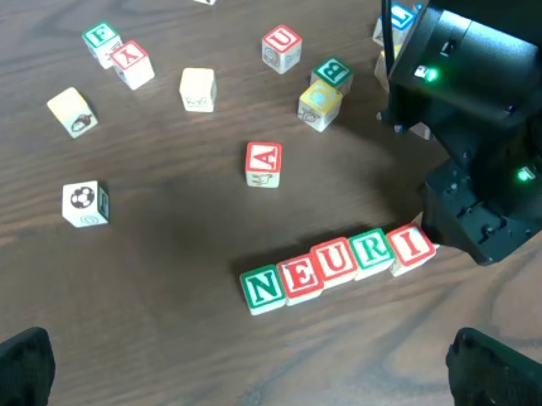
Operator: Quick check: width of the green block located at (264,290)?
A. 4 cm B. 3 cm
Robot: B
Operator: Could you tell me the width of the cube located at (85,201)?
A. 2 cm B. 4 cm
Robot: B
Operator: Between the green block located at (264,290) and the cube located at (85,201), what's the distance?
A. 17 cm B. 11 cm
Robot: A
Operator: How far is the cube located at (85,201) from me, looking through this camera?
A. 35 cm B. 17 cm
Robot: A
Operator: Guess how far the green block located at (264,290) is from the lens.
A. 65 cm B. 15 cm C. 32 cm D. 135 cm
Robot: C
